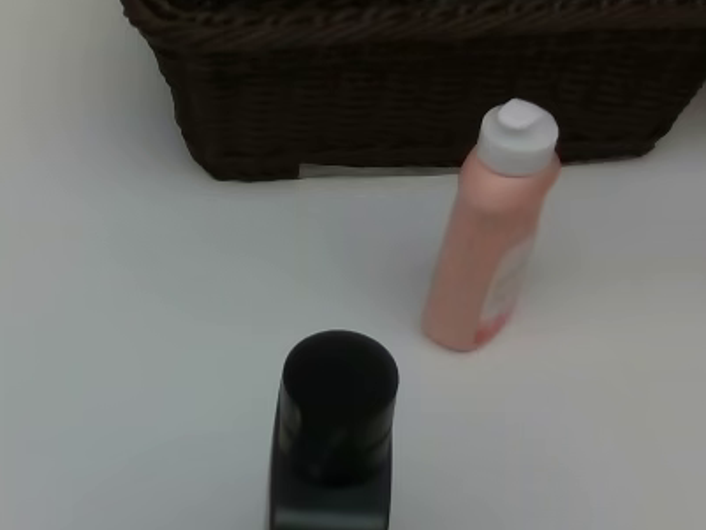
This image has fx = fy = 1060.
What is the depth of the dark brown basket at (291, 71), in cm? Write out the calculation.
True size ~ 24.3 cm
Opposite edges: (166, 77), (705, 77)
Apparent size = 705 - 166 = 539 px
Depth = focal length * true size / apparent size = 1060 * 24.3 / 539 = 47.8 cm
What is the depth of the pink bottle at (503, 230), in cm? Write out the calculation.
True size ~ 3.2 cm
Opposite edges: (452, 213), (532, 240)
Apparent size = sqrt((532 - 452)**2 + (240 - 213)**2) = 84 px
Depth = focal length * true size / apparent size = 1060 * 3.2 / 84 = 40.4 cm
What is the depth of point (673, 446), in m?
0.439
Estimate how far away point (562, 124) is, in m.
0.511
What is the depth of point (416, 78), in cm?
47.8
